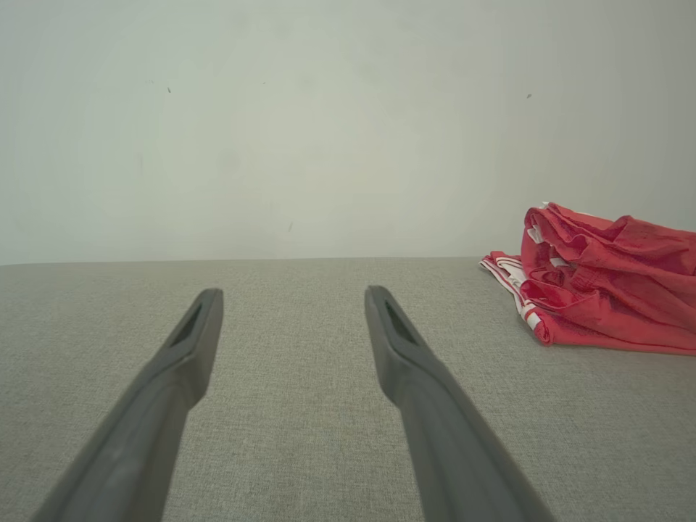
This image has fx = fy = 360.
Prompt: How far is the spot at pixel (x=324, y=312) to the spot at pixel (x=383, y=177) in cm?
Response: about 35.2 cm

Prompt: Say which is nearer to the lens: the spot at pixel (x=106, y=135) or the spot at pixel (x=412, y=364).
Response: the spot at pixel (x=412, y=364)

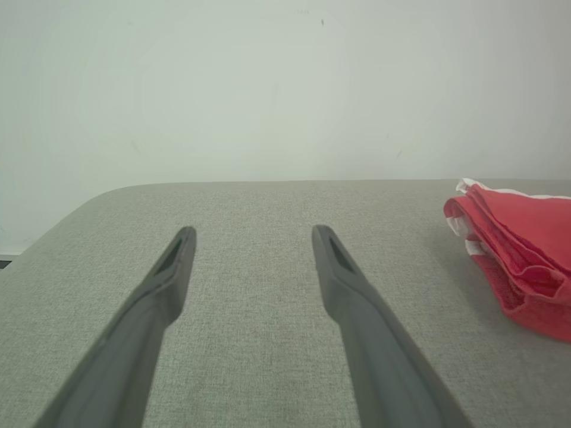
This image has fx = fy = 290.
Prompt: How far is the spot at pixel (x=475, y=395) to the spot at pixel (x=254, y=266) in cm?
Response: about 19.4 cm

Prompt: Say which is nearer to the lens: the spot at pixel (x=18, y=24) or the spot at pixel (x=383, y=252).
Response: the spot at pixel (x=383, y=252)

